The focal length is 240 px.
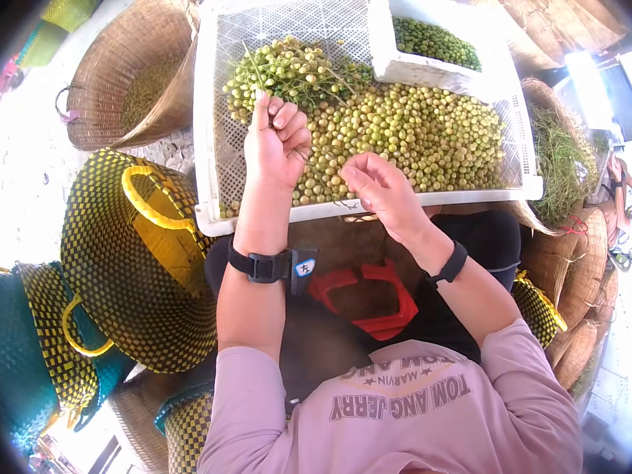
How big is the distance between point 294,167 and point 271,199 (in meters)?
0.046

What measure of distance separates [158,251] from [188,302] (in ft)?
0.832

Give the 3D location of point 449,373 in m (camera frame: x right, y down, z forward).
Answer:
(0.144, 0.150, 0.205)

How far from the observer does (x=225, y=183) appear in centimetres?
44.6

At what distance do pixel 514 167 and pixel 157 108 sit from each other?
926 millimetres

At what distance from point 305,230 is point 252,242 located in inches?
25.25

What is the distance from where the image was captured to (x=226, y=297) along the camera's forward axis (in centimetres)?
29.9

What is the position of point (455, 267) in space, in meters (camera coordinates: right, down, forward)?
(0.171, 0.036, 0.262)

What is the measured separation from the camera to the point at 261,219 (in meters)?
0.272

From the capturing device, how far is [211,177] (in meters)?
0.429

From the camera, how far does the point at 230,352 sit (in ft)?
0.923

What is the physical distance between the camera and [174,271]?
35.37 inches

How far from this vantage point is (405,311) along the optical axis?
0.617 m

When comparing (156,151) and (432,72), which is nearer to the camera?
(432,72)

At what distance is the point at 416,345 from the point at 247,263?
31.0cm

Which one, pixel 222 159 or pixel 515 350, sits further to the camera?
pixel 222 159

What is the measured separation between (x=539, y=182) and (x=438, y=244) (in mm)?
496

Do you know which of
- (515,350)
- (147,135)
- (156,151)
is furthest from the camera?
(156,151)

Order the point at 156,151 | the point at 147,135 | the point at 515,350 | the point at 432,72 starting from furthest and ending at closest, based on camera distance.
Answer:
the point at 156,151 → the point at 147,135 → the point at 432,72 → the point at 515,350

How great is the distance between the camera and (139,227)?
0.863 meters

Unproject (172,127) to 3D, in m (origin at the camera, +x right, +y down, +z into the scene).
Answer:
(-0.467, -0.357, 0.625)

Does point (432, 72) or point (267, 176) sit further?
point (432, 72)

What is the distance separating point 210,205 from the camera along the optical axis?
41.7cm
